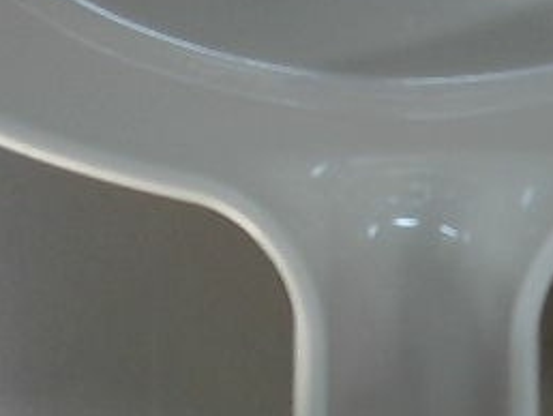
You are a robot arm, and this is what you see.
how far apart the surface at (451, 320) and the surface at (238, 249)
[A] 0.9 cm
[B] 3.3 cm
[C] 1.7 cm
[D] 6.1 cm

D

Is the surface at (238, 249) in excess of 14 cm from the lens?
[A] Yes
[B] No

A

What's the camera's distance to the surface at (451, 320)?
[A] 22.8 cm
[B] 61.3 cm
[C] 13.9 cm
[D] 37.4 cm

C

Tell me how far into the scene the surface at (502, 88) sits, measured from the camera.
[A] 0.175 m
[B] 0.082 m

A

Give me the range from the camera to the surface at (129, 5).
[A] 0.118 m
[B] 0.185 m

B

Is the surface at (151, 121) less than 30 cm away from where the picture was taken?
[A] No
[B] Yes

B

